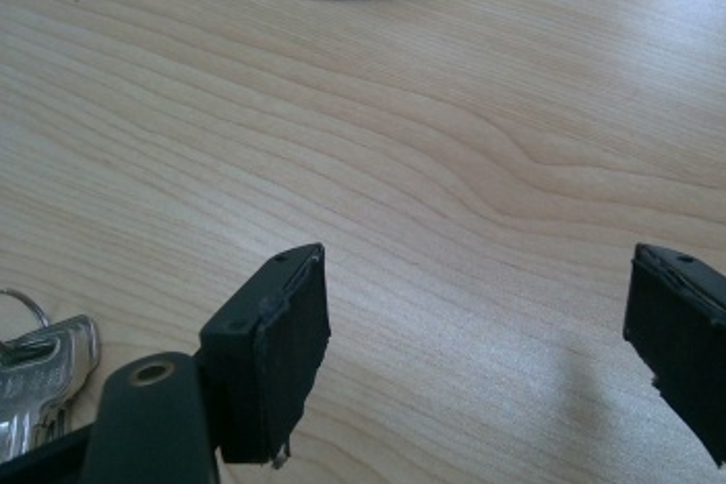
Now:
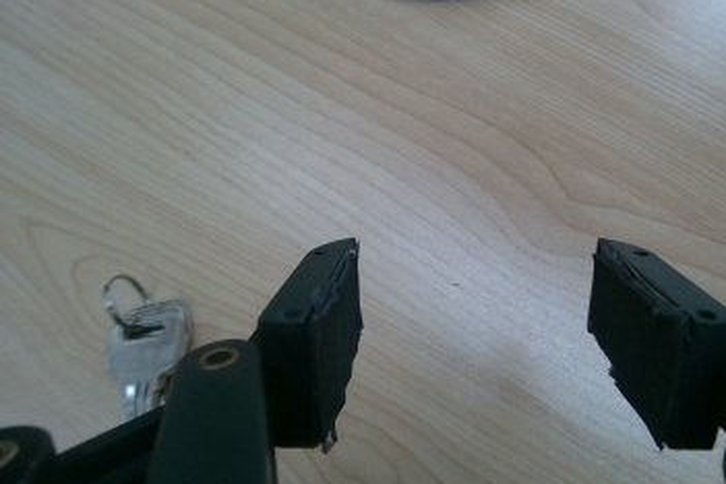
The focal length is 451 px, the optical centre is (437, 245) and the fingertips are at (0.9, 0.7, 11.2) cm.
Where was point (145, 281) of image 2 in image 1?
[45, 302]
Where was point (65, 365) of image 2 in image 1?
out of view
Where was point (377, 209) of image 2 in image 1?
[319, 195]
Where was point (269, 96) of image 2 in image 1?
[200, 98]
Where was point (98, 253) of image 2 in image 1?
out of view
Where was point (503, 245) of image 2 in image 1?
[465, 216]
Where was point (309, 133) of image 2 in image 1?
[243, 129]
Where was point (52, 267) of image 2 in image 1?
out of view
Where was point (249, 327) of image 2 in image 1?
[174, 341]
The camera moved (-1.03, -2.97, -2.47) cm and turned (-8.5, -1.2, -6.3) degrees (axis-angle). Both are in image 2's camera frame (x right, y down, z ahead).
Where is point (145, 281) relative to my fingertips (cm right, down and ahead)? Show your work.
Match in image 1: (45, 302)
Lens distortion: small
Without the rotation = (45, 302) rotated by (8.5, 1.2, 6.3) degrees = (61, 193)
Shift in y = 193 − 281 = -88 px
Pixels from centre = 193 − 245 = -52 px
Depth = (focal length × move down − pixels from centre × move ahead) / shift = (451 × (-2.97) − (-52) × (-2.47)) / (-88) = (-1339.47 − 128.44) / (-88) = -1467.91 / (-88) = 16.7 cm
Right of the camera = (x − centre x) × depth / focal length = (145 − 437) × 16.7 / 451 = -10.8 cm
Down from the camera = (y − centre y) × depth / focal length = (281 − 245) × 16.7 / 451 = 1.3 cm
From the fingertips = (right, down, depth) − fingertips = (-10.8, 1.3, 16.7) − (0.9, 0.7, 11.2) = (-11.7, 0.6, 5.5) cm
Is that point where the fingertips would close? no
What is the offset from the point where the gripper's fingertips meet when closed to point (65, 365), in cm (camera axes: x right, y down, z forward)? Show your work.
Match in image 1: out of view, so can't triangulate
Estimated depth ≈ 15.5 cm
Right of the camera = (x − centre x) × depth / focal length = (65 − 437) × 15.5 / 451 = -12.8 cm
Down from the camera = (y − centre y) × depth / focal length = (365 − 245) × 15.5 / 451 = 4.1 cm
From the fingertips = (right, down, depth) − fingertips = (-12.8, 4.1, 15.5) − (0.9, 0.7, 11.2) = (-13.7, 3.4, 4.3) cm
Is that point where the fingertips would close? no
